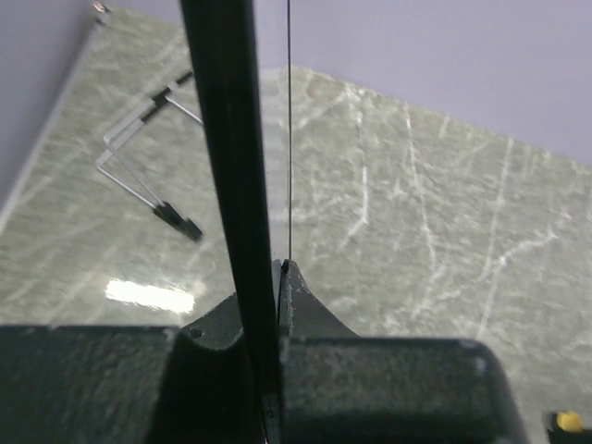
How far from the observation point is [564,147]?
73.7 centimetres

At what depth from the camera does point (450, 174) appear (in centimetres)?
65.9

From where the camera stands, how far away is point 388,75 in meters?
0.642

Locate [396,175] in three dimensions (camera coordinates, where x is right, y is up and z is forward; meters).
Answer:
(0.175, 0.085, 0.624)

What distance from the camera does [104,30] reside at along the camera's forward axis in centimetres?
56.6

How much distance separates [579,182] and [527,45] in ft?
1.199

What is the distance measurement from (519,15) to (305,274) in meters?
0.473

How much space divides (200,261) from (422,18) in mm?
477

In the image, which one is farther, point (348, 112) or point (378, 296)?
point (348, 112)

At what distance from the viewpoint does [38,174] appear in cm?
46.9

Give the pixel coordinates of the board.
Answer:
(227,139)

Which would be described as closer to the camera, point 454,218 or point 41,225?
point 41,225

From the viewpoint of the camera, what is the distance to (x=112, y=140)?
1.675 ft

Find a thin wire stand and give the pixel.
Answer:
(167, 214)

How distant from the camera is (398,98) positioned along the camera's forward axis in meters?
0.686

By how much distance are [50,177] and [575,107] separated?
0.852m

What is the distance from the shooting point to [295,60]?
0.644 m

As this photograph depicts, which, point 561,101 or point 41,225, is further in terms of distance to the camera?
point 561,101

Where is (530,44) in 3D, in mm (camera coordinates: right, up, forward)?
(356, 271, 541)
